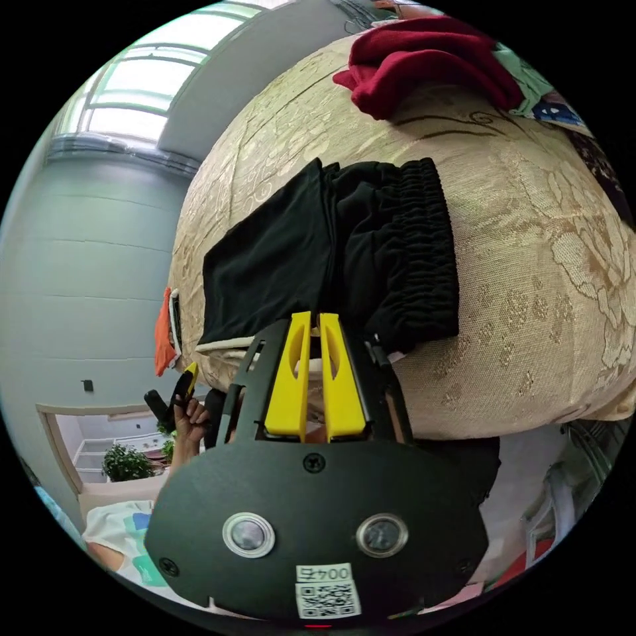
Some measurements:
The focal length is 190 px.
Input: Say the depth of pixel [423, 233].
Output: 16.3 cm
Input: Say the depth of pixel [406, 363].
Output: 22.4 cm
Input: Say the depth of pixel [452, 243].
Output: 14.7 cm
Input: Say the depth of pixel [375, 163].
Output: 18.7 cm
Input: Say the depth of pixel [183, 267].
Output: 107.9 cm
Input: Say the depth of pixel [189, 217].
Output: 113.8 cm
